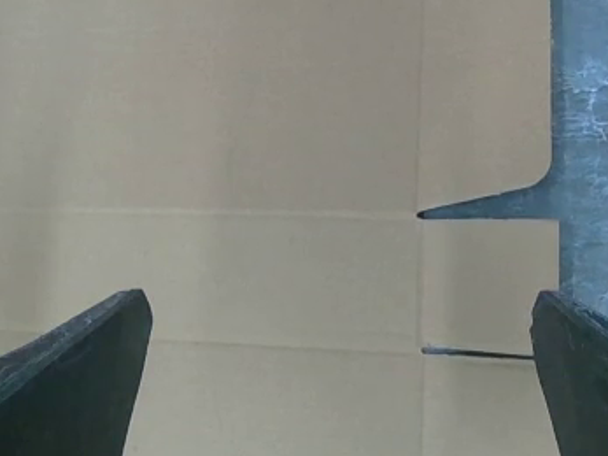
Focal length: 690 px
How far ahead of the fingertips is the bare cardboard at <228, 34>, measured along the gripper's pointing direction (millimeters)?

about 208 millimeters

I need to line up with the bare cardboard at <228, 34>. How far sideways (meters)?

0.056 meters left

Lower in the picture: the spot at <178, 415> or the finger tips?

the spot at <178, 415>

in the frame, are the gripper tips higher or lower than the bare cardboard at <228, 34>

lower

